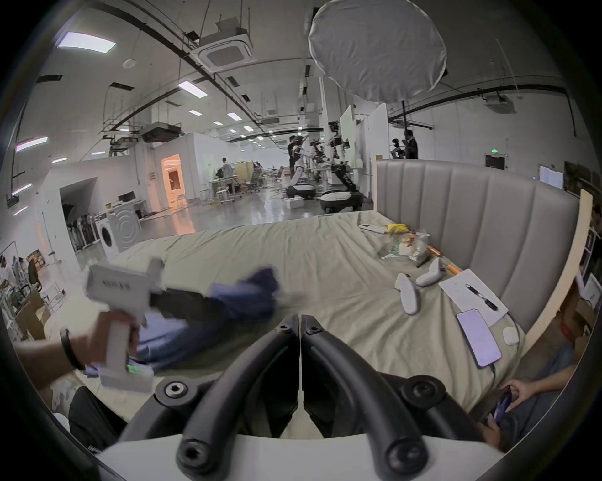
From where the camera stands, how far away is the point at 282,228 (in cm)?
100.8

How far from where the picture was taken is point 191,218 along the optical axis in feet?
13.622

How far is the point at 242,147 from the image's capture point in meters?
6.627

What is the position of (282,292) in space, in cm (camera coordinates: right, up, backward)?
(-5.5, -15.1, -49.6)

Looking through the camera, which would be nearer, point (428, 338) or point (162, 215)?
point (428, 338)

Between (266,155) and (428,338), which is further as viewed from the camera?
(266,155)

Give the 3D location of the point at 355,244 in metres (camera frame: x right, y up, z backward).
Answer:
(0.228, -0.015, -0.723)

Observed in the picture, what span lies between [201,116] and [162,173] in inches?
116.81

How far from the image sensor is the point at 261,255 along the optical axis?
0.724 m

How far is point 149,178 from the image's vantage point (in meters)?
5.293

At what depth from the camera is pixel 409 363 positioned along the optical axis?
0.244 m

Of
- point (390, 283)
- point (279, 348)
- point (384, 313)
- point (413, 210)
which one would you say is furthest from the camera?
point (413, 210)

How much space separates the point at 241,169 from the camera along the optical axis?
6.287 metres

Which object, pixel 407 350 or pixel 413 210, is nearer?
pixel 407 350

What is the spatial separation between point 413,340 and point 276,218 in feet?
9.667

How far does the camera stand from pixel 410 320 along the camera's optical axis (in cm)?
34.1

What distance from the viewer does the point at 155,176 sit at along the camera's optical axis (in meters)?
5.649

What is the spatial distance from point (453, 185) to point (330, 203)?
2.316 metres

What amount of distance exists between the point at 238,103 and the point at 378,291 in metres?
7.692

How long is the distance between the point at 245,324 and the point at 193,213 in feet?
17.603

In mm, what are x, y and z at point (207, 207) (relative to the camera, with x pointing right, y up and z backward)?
(-3009, 1061, -5120)

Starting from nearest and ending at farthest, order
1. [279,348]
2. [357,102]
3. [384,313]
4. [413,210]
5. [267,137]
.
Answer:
[279,348] → [384,313] → [413,210] → [357,102] → [267,137]

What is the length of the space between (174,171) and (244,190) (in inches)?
134.44
